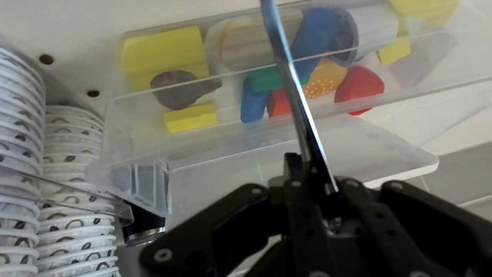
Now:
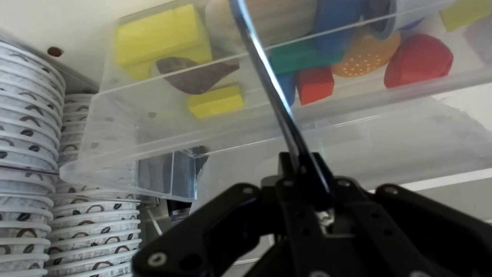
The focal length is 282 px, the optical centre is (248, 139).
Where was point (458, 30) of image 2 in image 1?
[388, 65]
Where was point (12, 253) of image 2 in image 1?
[11, 263]
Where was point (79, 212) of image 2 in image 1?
[57, 228]
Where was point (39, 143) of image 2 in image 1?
[31, 149]
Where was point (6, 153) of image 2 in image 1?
[3, 157]
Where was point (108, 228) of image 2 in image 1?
[89, 244]
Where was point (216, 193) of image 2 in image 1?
[190, 207]
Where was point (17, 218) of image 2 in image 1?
[14, 226]
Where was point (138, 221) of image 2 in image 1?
[114, 238]
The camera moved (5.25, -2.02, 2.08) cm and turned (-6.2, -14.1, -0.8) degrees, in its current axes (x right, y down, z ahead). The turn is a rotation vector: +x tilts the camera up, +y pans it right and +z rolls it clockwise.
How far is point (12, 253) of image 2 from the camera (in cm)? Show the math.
Same point in image 1: (11, 263)
Lens distortion: small
With the camera's turn undone = (11, 263) rotated by (6.2, 14.1, 0.8) degrees = (115, 211)
Disparity in x = 115 - 12 = 103 px
Pixels from centre = 115 - 248 = -133 px
Depth = (focal length · move right - pixels from centre · move ahead) / disparity = (282 · 5.25 - (-133) · 2.08) / 103 = (1480.5 - (-276.64)) / 103 = 1757.14 / 103 = 17.1 cm
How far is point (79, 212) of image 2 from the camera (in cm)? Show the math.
Same point in image 1: (57, 228)
Lens distortion: small
With the camera's turn undone = (57, 228) rotated by (6.2, 14.1, 0.8) degrees = (148, 185)
Disparity in x = 148 - 79 = 69 px
Pixels from centre = 148 - 248 = -100 px
Depth = (focal length · move right - pixels from centre · move ahead) / disparity = (282 · 5.25 - (-100) · 2.08) / 69 = (1480.5 - (-208)) / 69 = 1688.5 / 69 = 24.5 cm
